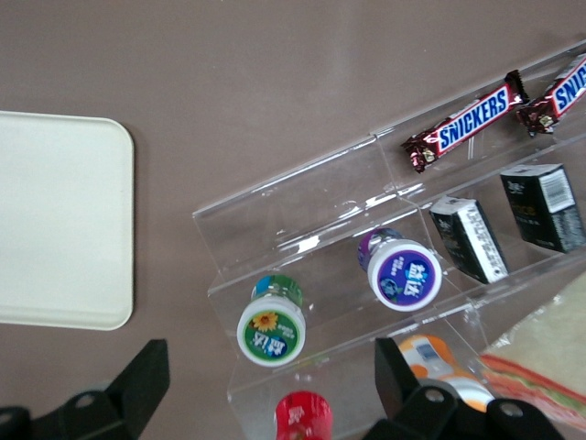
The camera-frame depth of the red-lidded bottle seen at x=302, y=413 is 28 cm.
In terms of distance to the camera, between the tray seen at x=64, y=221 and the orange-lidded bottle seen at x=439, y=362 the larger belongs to the tray.
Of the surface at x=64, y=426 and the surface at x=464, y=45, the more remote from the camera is the surface at x=464, y=45.
